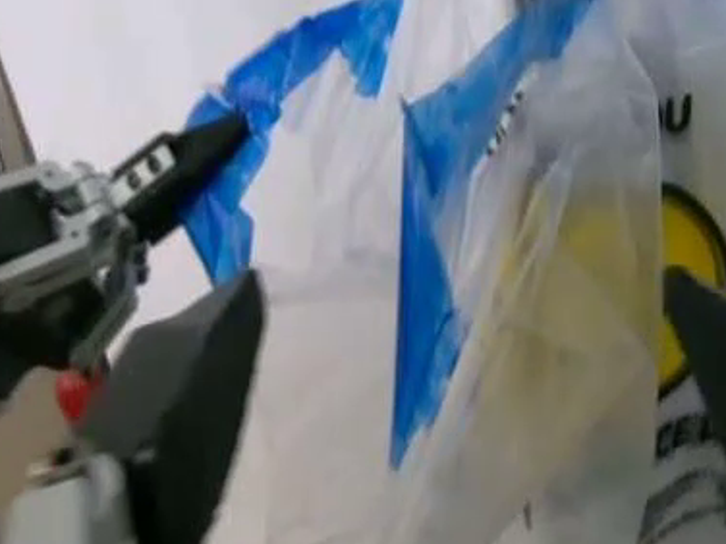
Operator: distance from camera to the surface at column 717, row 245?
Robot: Maybe 14.6 inches.
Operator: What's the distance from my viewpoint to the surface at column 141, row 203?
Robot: Around 10.7 inches.
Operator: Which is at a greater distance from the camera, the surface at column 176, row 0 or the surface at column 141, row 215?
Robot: The surface at column 176, row 0, by depth.
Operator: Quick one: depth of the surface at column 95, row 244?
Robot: It's roughly 10.3 inches from the lens.
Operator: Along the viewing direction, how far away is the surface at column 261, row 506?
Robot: That's 31.5 inches.
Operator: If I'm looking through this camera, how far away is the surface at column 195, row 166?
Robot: Around 11.1 inches.
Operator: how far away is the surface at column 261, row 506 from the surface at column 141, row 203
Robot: That's roughly 23.0 inches.
